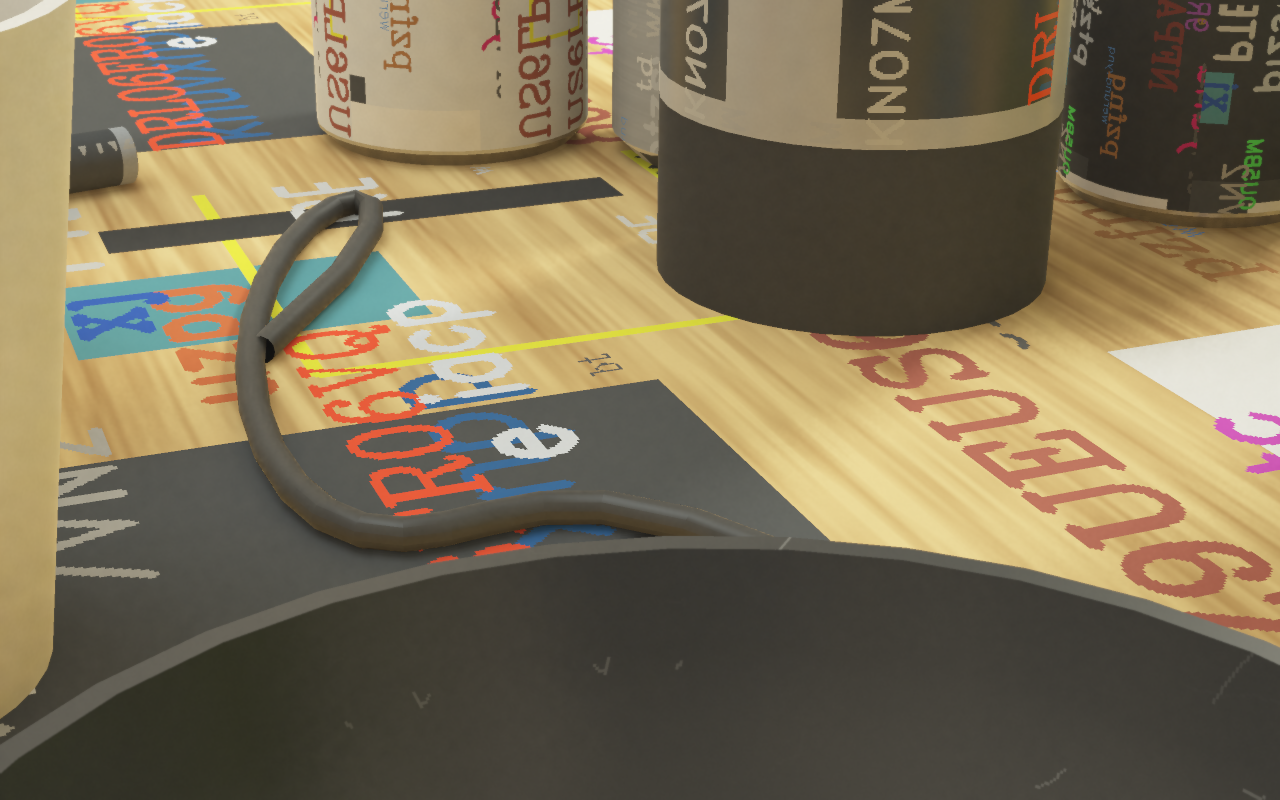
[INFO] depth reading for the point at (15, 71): 241 mm
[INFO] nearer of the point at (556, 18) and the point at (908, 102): the point at (908, 102)
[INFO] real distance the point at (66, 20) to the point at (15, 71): 15 mm
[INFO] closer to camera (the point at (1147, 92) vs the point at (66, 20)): the point at (66, 20)
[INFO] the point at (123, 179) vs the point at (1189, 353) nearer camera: the point at (1189, 353)
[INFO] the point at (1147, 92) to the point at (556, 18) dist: 151 mm
